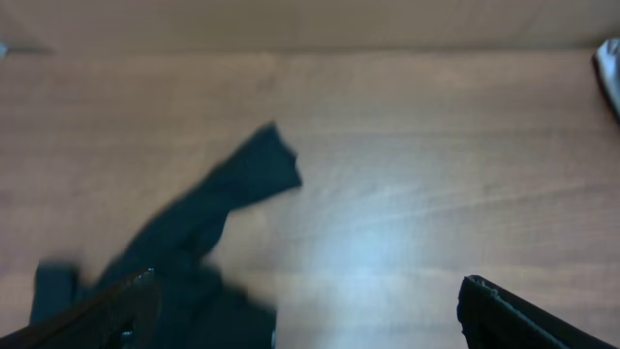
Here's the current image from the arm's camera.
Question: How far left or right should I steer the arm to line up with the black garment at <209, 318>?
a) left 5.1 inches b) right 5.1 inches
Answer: a) left 5.1 inches

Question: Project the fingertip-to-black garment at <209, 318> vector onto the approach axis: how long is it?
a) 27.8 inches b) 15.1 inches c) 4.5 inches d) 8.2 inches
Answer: d) 8.2 inches

